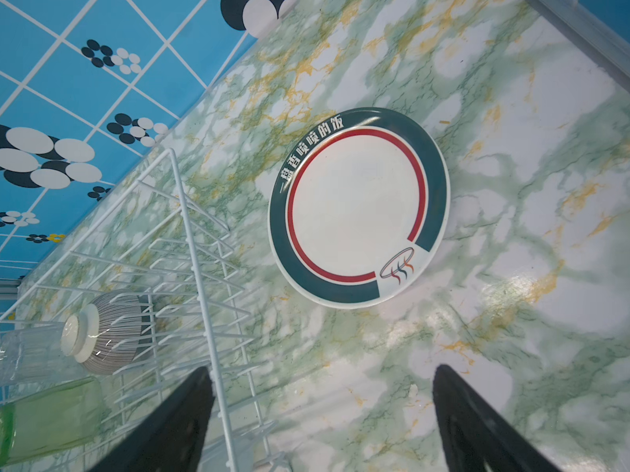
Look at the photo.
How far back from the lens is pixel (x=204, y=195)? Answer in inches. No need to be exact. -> 16 inches
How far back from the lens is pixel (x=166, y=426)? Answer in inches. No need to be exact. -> 3 inches
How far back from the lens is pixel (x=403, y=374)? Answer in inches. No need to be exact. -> 9 inches
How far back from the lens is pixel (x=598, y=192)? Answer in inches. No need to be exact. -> 7 inches
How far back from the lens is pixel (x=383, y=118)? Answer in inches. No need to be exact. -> 10 inches
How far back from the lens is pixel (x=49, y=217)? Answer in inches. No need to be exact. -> 24 inches
